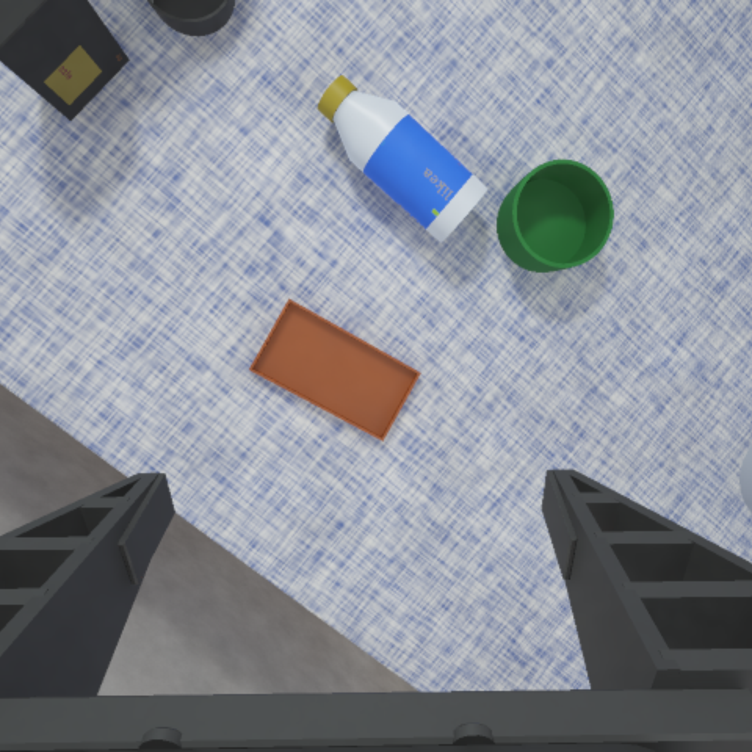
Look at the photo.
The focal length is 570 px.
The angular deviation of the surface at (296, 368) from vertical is 90 degrees.
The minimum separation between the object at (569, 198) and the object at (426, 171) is 1.9 cm.
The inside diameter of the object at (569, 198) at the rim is 7.3 cm.
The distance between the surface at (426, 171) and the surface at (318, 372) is 16.9 cm.
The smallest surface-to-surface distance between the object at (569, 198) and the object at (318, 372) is 11.7 cm.
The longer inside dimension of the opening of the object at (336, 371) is 11.2 cm.
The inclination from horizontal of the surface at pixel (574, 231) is 0 degrees.
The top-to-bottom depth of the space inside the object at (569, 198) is 3.8 cm.
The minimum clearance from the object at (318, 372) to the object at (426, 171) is 9.4 cm.
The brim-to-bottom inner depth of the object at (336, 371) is 0.8 cm.
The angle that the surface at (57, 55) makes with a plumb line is 0 degrees.
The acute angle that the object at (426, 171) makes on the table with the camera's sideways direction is 40 degrees.
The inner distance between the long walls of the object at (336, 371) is 5.8 cm.
